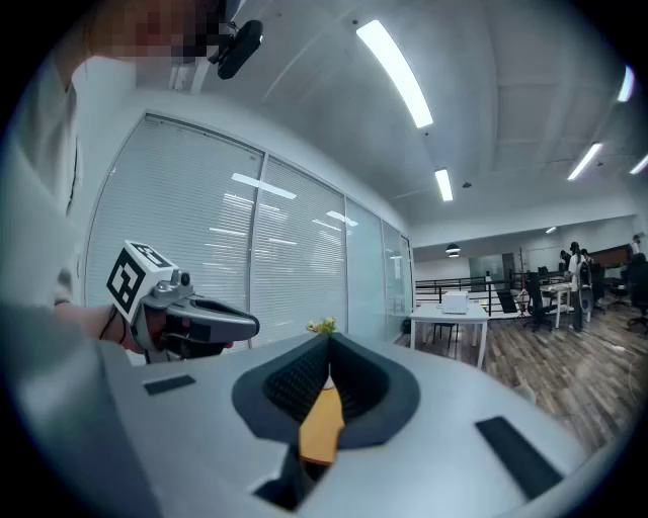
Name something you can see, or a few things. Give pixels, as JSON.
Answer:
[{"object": "window blinds", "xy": [204, 224]}]

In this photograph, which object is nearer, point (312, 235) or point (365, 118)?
point (312, 235)

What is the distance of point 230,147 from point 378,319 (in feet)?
9.129

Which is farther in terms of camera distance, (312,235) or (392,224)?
(392,224)

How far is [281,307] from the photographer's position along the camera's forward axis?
1.145 m

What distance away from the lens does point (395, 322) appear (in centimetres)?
280.0

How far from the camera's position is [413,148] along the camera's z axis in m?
2.307

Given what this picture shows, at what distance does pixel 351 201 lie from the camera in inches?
81.65

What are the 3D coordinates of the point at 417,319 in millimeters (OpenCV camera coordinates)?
(1199, 836, 1784)

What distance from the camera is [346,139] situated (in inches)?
81.33

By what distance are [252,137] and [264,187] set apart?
0.548 metres

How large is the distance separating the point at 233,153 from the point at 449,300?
285.4cm

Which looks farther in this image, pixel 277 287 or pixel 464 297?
pixel 464 297

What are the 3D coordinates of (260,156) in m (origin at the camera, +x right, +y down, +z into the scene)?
(-0.596, -0.895, 1.149)

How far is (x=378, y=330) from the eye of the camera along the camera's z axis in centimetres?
222.1

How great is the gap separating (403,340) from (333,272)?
2.400 m

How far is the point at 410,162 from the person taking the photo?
2.688m

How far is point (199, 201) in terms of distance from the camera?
80.1 centimetres
